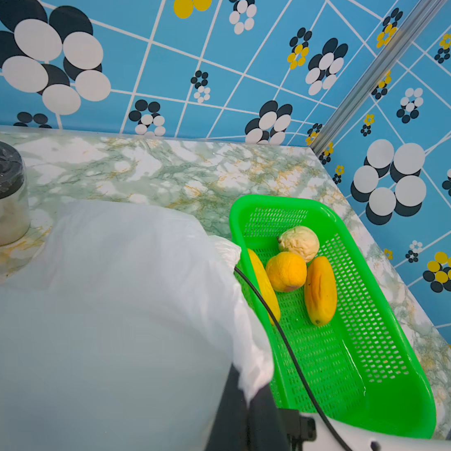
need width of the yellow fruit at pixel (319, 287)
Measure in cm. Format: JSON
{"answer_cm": 5.6}
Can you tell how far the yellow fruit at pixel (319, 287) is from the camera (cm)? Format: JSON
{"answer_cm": 49.6}
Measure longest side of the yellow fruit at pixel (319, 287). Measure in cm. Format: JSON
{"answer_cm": 12.0}
